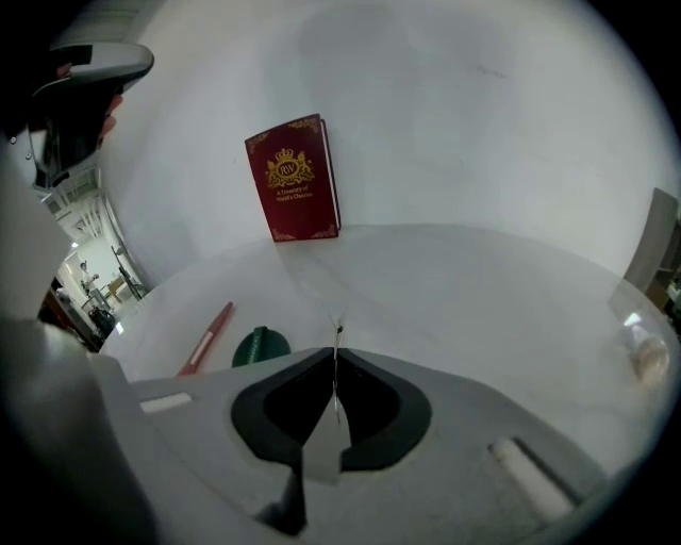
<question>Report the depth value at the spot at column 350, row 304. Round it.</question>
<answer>Approximately 7 inches.</answer>
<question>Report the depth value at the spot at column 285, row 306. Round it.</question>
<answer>Approximately 7 inches.</answer>
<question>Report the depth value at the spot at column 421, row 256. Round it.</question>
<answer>Approximately 9 inches.</answer>
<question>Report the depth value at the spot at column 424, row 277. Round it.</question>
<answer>Approximately 7 inches.</answer>
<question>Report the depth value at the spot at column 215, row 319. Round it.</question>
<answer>Approximately 6 inches.</answer>
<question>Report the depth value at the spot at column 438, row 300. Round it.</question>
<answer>Approximately 6 inches.</answer>
